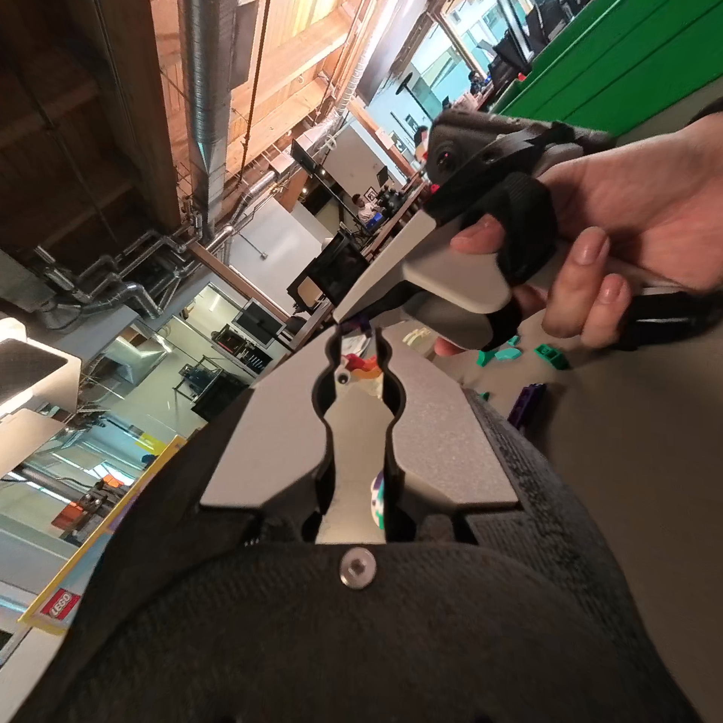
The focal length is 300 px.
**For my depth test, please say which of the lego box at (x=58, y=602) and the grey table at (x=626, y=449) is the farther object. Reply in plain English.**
Looks like the lego box.

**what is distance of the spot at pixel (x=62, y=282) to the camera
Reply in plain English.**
I'd estimate 3.19 meters.

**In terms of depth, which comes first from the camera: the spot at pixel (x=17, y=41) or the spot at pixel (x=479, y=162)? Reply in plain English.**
The spot at pixel (x=479, y=162) is closest.

